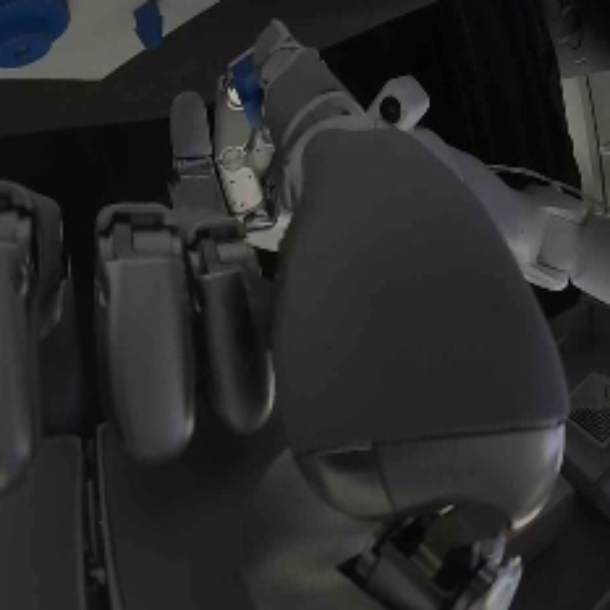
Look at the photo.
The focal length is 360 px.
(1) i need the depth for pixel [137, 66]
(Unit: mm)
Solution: 296 mm.
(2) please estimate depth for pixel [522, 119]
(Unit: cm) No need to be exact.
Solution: 106 cm.
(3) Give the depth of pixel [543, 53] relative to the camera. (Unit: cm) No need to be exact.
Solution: 100 cm.
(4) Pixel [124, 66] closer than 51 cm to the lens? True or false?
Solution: True.
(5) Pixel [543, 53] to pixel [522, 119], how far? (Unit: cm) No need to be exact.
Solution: 24 cm.
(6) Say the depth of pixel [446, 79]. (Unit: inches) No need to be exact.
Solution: 40 in.
